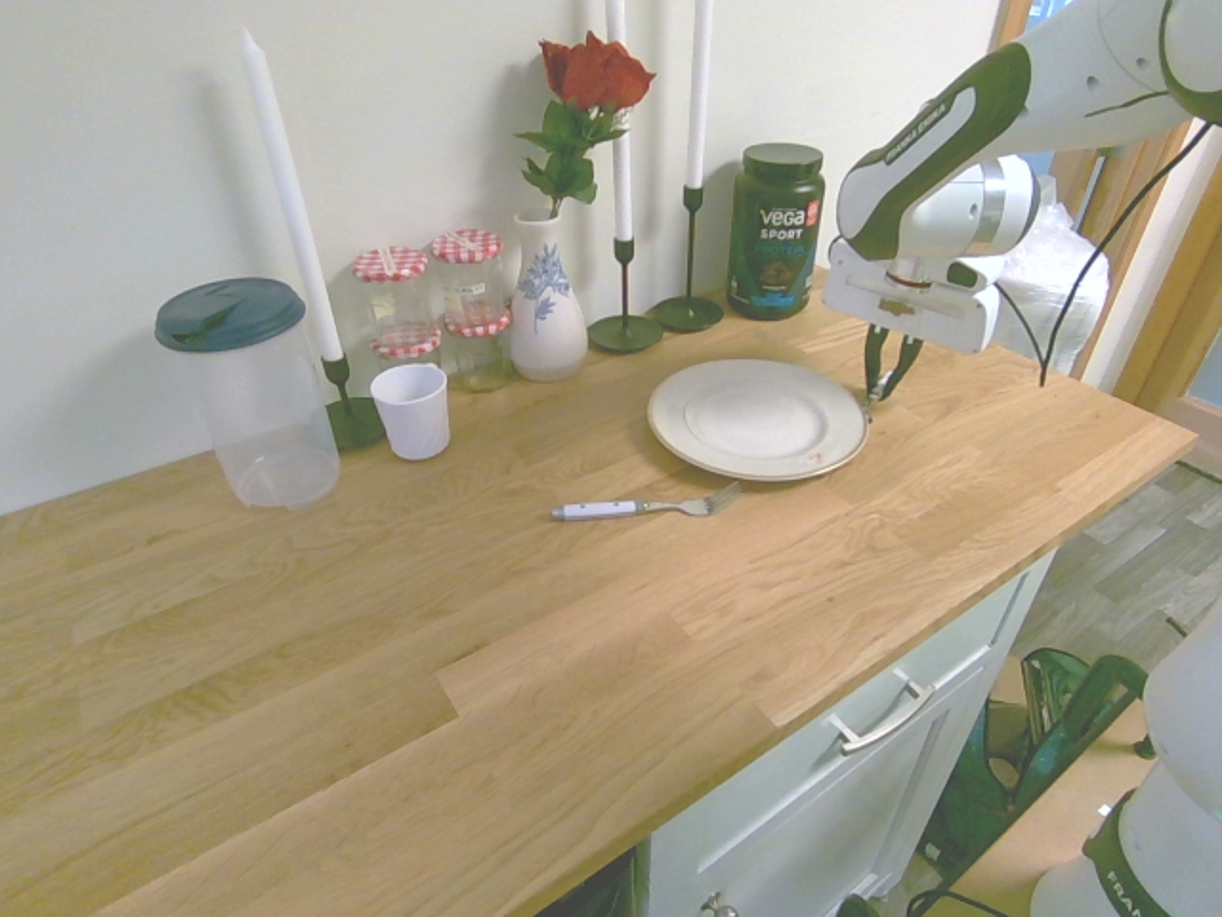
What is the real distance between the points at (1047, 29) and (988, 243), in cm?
22.1
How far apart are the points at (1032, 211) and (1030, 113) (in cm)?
19.1
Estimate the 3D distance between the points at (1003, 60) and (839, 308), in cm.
40.9
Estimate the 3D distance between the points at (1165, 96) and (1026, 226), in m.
0.231
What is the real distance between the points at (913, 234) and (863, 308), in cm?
21.4
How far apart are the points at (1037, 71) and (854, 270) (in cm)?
37.8
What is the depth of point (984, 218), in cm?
67.3
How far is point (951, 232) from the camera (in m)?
0.679
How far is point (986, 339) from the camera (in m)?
0.815
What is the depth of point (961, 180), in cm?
66.8
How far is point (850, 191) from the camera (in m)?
0.690
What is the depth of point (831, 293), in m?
0.907
